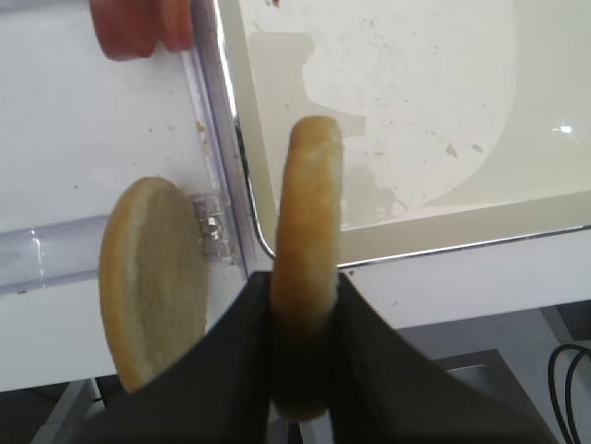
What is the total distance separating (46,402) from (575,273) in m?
1.219

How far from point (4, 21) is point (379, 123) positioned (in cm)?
18.7

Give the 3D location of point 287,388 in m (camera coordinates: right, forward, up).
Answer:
(-0.002, 0.102, -0.042)

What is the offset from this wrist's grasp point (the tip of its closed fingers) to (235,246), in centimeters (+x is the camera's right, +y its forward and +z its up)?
(-3.5, 13.3, 0.2)

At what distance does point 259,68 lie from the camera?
22.4cm

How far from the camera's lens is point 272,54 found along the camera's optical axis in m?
0.223

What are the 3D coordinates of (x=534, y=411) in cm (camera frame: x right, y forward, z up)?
(20.5, 39.3, -18.1)

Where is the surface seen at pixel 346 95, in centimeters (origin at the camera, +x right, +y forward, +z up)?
(2.6, 23.0, 5.3)

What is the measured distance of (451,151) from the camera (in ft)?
0.794

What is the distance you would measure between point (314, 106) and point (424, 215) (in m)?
0.087

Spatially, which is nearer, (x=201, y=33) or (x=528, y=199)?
(x=201, y=33)

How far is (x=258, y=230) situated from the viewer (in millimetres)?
227

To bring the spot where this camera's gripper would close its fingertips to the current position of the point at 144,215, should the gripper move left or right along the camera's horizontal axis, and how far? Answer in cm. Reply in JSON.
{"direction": "left", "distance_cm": 6.0}

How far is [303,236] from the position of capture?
96 millimetres

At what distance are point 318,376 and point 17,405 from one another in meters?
1.303

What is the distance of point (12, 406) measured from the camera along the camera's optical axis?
1110mm

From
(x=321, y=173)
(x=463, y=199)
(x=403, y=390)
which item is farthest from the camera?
(x=463, y=199)

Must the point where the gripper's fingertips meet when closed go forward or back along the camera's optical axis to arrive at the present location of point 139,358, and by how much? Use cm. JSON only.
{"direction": "forward", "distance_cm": 4.2}

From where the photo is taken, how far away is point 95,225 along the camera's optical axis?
0.247 m

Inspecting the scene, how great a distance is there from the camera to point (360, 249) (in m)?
0.241

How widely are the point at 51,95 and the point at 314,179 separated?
18.4cm

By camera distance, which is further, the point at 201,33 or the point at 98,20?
the point at 201,33

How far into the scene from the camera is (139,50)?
0.601ft

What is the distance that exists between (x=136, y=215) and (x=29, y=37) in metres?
0.115

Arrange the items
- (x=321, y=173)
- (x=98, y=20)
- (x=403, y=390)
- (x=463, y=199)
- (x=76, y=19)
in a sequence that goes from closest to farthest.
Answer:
(x=403, y=390) → (x=321, y=173) → (x=98, y=20) → (x=76, y=19) → (x=463, y=199)

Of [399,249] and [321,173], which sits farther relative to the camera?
[399,249]

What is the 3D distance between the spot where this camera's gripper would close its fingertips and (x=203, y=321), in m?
0.124
